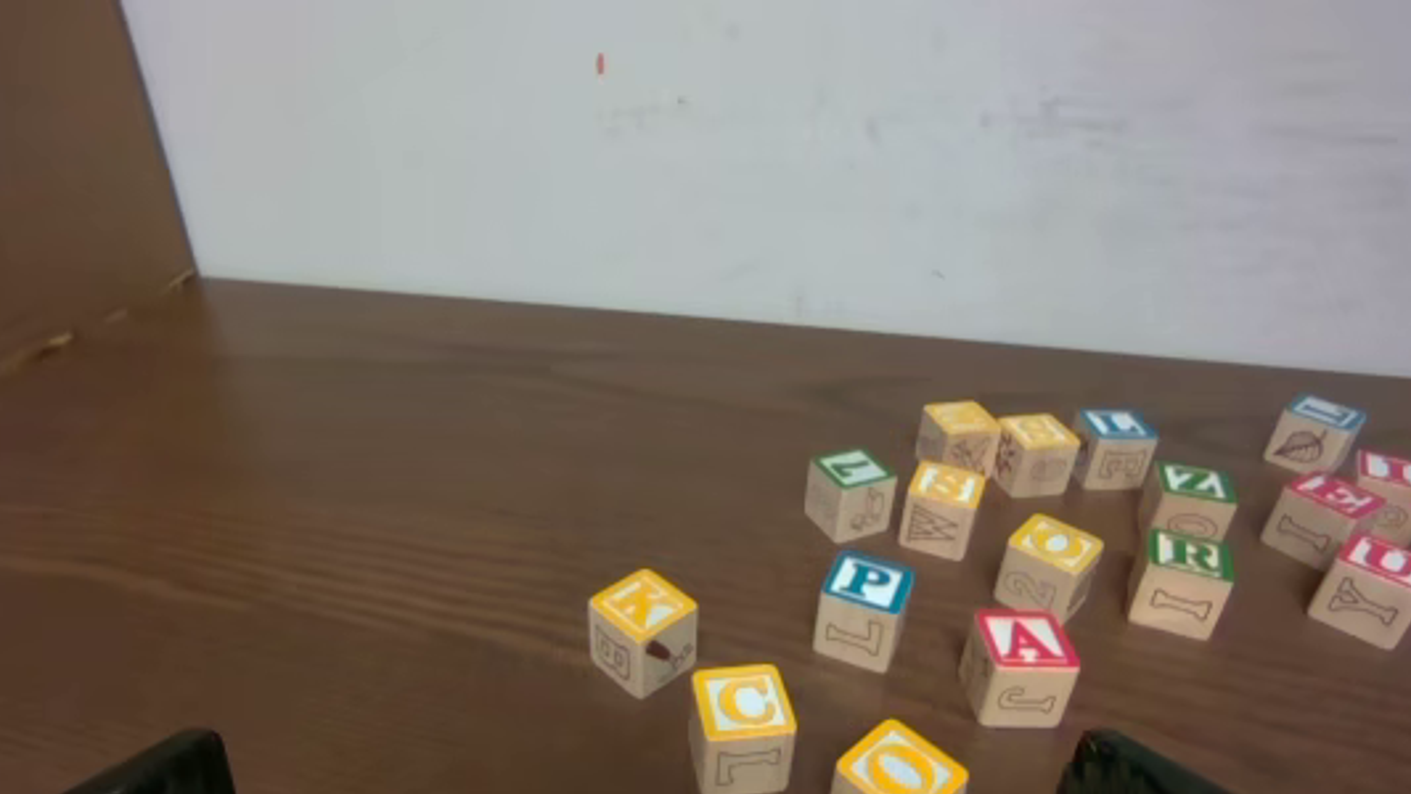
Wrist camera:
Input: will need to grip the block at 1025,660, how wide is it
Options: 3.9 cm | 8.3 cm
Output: 3.9 cm
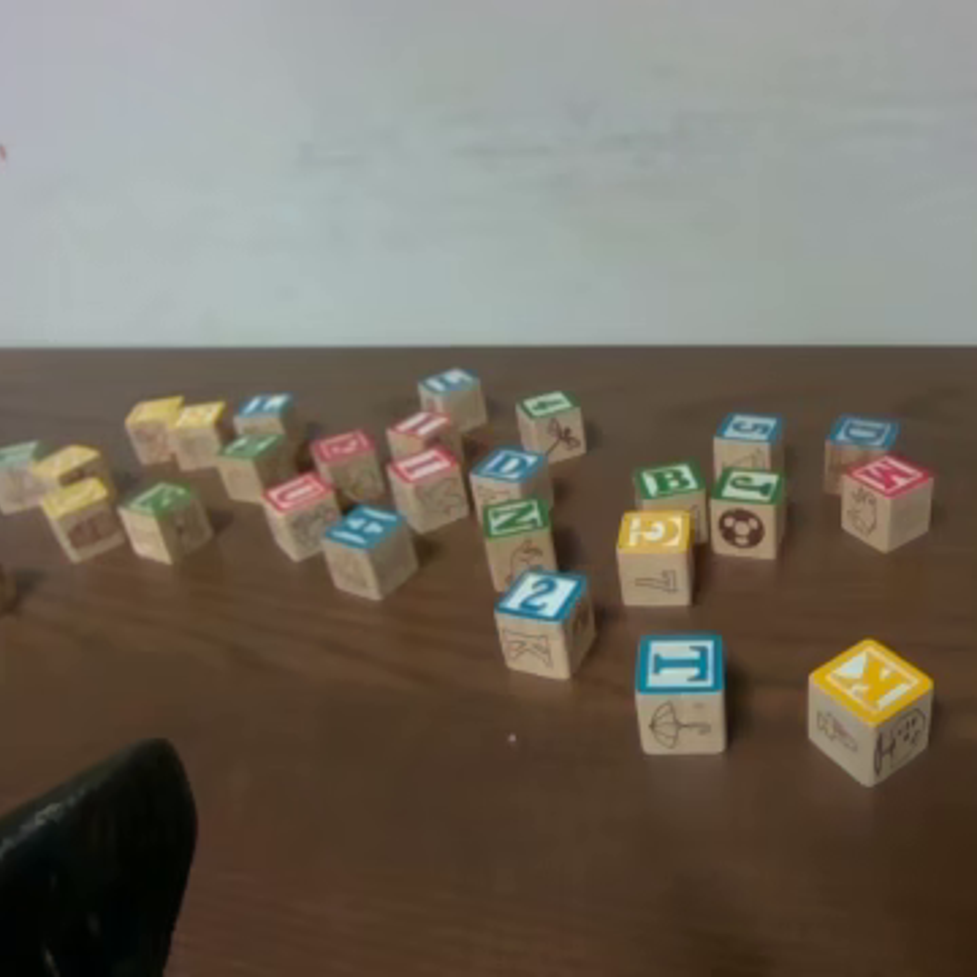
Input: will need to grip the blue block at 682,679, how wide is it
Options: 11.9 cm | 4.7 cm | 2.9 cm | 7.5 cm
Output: 2.9 cm
